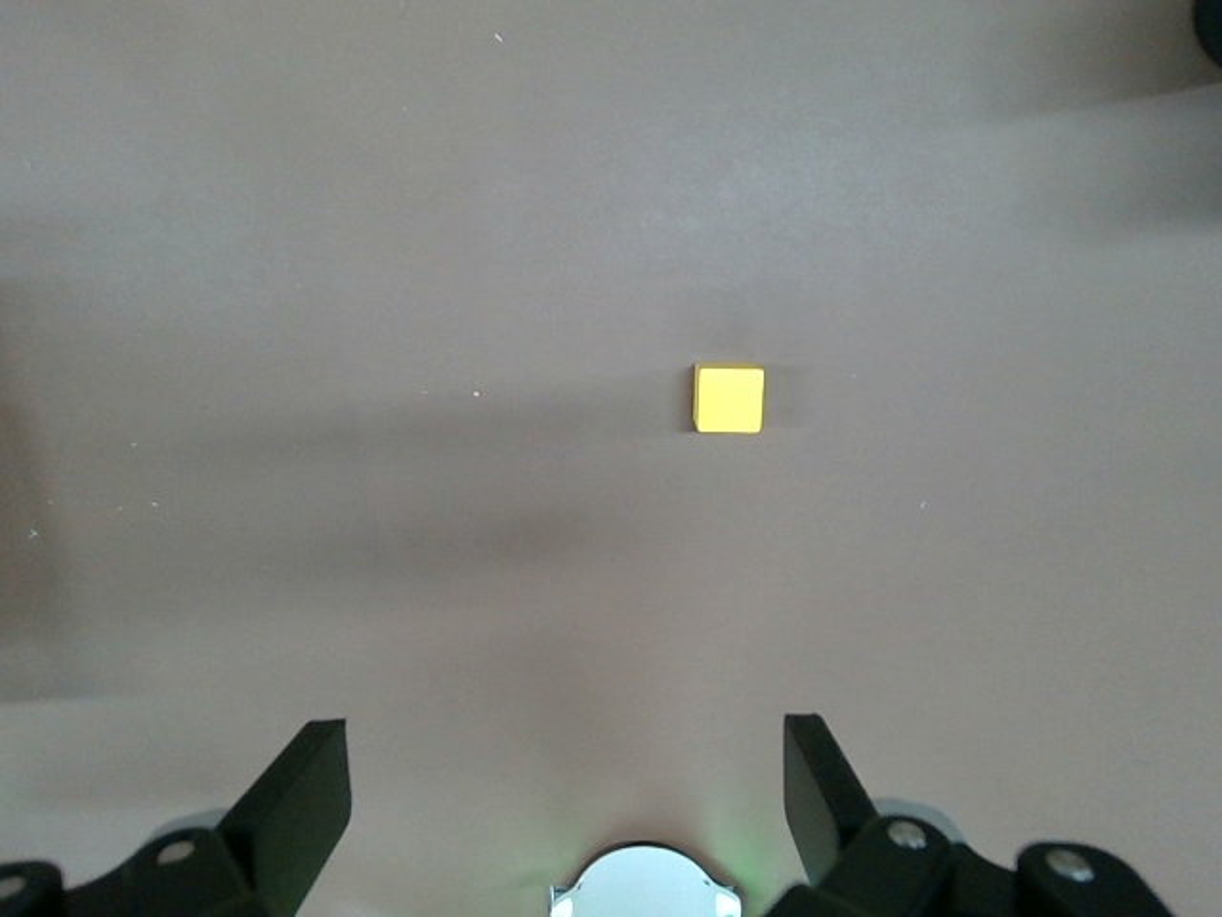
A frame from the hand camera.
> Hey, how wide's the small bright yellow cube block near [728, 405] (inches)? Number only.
2.1
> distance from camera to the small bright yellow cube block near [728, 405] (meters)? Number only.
0.569
